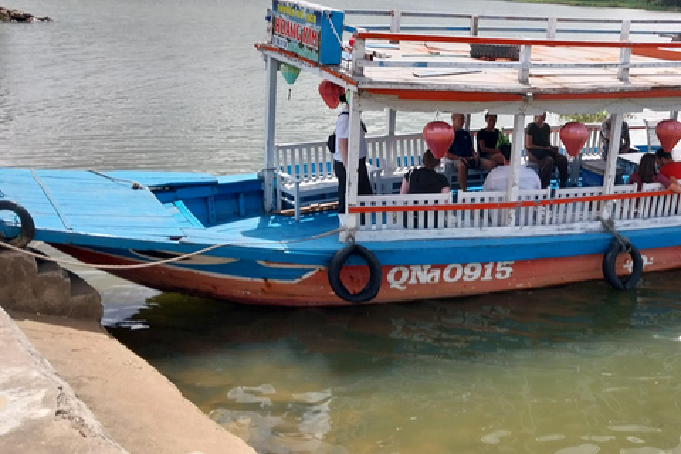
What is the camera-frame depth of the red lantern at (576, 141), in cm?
798.0
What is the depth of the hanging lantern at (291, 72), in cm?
794.5
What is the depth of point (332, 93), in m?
7.629
